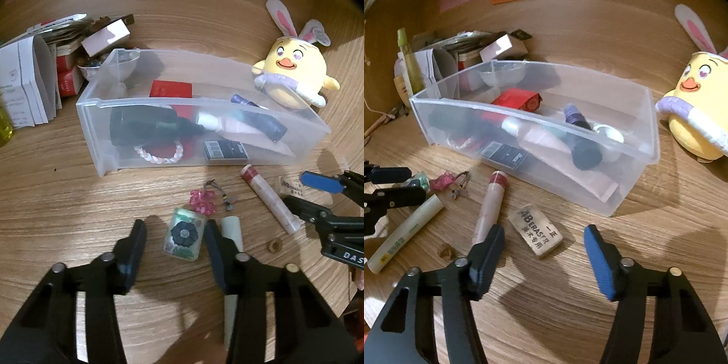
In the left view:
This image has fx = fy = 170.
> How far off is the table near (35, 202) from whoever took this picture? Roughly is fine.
12 cm
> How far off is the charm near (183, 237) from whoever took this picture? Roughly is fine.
12 cm
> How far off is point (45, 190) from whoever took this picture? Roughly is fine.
13 cm
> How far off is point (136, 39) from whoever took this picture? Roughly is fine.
24 cm
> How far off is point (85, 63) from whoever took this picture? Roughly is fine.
19 cm
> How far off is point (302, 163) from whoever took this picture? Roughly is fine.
21 cm
